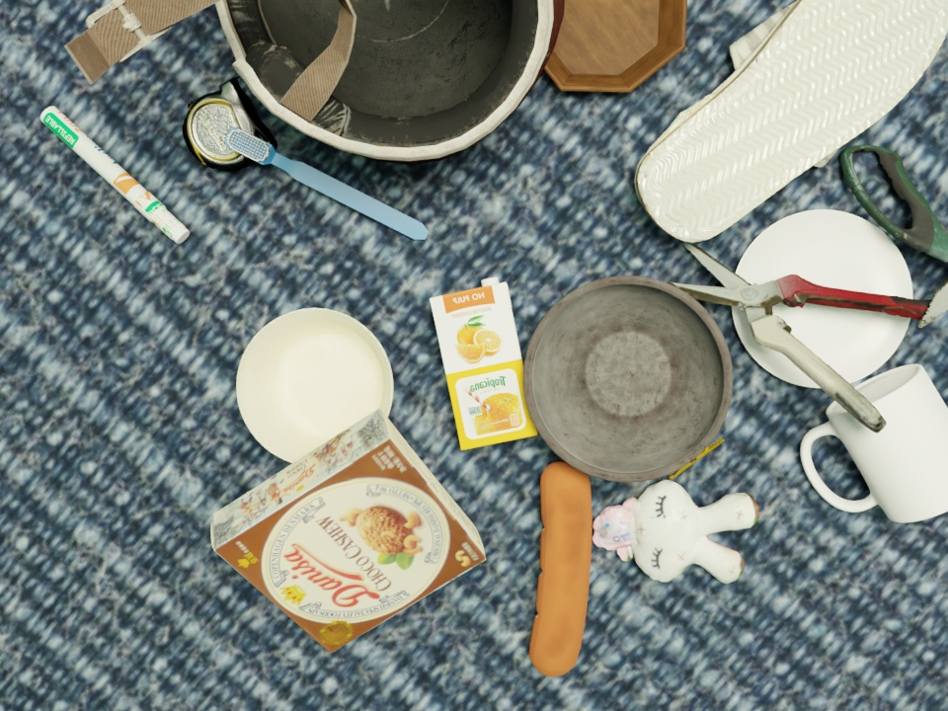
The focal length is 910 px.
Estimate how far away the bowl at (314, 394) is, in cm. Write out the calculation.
Edges: (239, 412), (379, 342)
Actual span across the line of sight ≈ 11.9 cm
Span in the image = √((379 - 239)² + (412 - 342)²) = 157 px
Distance from the camera = focal length × actual span / span in the image = 910 × 11.9 / 157 = 69.0 cm
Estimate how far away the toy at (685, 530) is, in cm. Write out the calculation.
Edges: (593, 531), (743, 558)
Actual span across the line of sight ≈ 11.5 cm
Span in the image = √((743 - 593)² + (558 - 531)²) = 152 px
Distance from the camera = focal length × actual span / span in the image = 910 × 11.5 / 152 = 68.8 cm
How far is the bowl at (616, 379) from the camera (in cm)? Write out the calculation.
Edges: (524, 378), (732, 378)
Actual span across the line of sight ≈ 15.3 cm
Span in the image = 732 - 524 = 208 px
Distance from the camera = focal length × actual span / span in the image = 910 × 15.3 / 208 = 66.9 cm
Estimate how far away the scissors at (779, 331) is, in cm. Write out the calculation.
Edges: (686, 247), (925, 308)
Actual span across the line of sight ≈ 17.5 cm
Span in the image = √((925 - 686)² + (308 - 247)²) = 247 px
Distance from the camera = focal length × actual span / span in the image = 910 × 17.5 / 247 = 64.5 cm
